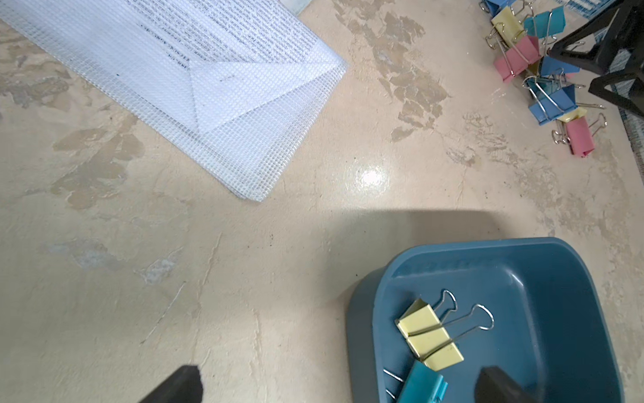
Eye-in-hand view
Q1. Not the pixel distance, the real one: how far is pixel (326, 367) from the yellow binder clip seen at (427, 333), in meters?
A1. Roughly 0.087 meters in a straight line.

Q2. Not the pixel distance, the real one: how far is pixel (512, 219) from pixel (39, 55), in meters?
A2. Roughly 0.447 meters in a straight line.

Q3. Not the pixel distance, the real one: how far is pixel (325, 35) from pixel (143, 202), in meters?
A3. Roughly 0.224 meters in a straight line.

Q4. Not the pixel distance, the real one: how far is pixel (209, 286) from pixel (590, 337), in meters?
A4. Roughly 0.338 meters in a straight line.

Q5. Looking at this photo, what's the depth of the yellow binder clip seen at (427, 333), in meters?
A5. That's 0.230 meters.

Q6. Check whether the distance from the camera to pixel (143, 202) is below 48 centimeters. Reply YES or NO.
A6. YES

